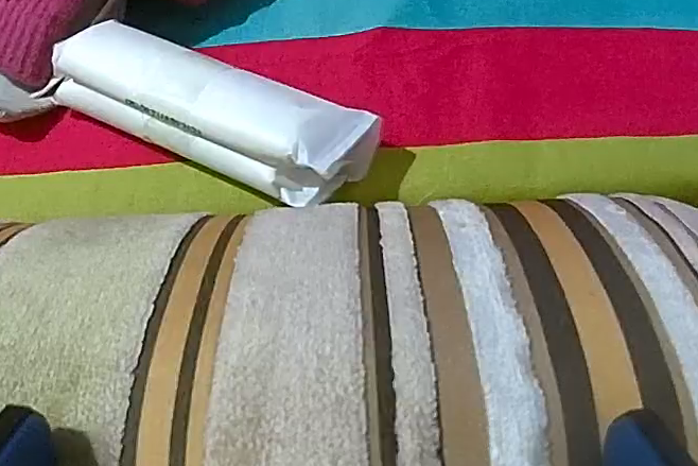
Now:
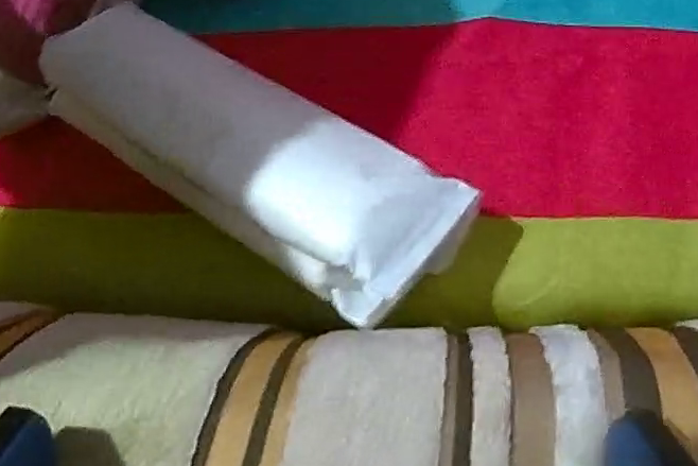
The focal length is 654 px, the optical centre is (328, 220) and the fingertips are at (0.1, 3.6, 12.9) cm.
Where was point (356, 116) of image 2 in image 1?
[290, 84]
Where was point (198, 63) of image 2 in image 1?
[174, 51]
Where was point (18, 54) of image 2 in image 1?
[24, 59]
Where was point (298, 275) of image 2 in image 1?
[253, 181]
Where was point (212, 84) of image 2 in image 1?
[187, 61]
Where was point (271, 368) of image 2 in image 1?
[215, 242]
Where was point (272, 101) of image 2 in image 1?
[231, 70]
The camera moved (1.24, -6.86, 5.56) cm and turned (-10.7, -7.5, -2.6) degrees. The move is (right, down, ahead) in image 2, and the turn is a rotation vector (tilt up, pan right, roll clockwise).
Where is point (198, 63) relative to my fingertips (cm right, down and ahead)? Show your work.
Match in image 1: (174, 51)
Lens distortion: small
Without the rotation = (174, 51) rotated by (10.7, 7.5, 2.6) degrees = (266, -88)
Shift in y = -88 - 63 = -151 px
Pixels from centre = -88 - 220 = -308 px
Depth = (focal length * move down - pixels from centre * move ahead) / shift = (654 * (-6.86) - (-308) * 5.56) / (-151) = (-4486.44 - (-1712.48)) / (-151) = -2773.96 / (-151) = 18.4 cm
Right of the camera ~ -3.8 cm
Down from the camera ~ -4.6 cm
From the fingertips = (right, down, depth) - fingertips = (-3.8, -4.6, 18.4) - (0.1, 3.6, 12.9) = (-3.9, -8.2, 5.5) cm
Between the fingers? no
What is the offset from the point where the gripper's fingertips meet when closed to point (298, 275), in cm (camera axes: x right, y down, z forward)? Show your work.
Match in image 1: (253, 181)
Lens distortion: small
Without the rotation = (253, 181) rotated by (10.7, 7.5, 2.6) degrees = (343, 55)
Shift in y = 55 - 275 = -220 px
Pixels from centre = 55 - 220 = -165 px
Depth = (focal length * move down - pixels from centre * move ahead) / shift = (654 * (-6.86) - (-165) * 5.56) / (-220) = (-4486.44 - (-917.4)) / (-220) = -3569.04 / (-220) = 16.2 cm
Right of the camera = (x - centre x) * depth / focal length = (298 - 328) * 16.2 / 654 = -0.7 cm
Down from the camera = (y - centre y) * depth / focal length = (275 - 220) * 16.2 / 654 = 1.4 cm
From the fingertips = (right, down, depth) - fingertips = (-0.7, 1.4, 16.2) - (0.1, 3.6, 12.9) = (-0.8, -2.2, 3.3) cm
Between the fingers? no
